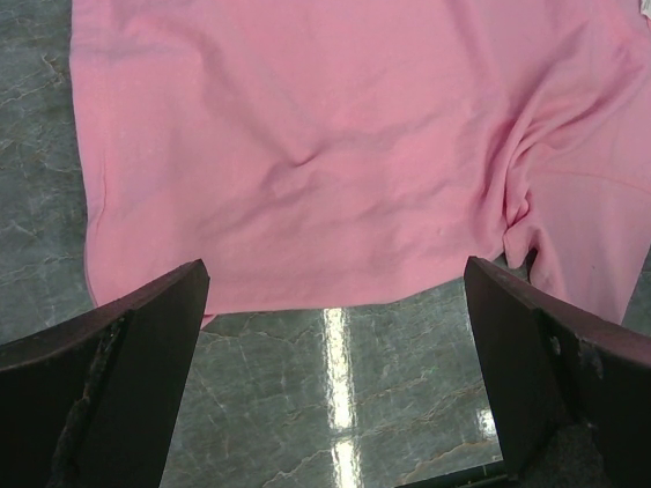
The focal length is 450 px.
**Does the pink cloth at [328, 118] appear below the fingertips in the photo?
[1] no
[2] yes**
1

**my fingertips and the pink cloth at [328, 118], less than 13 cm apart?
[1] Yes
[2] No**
2

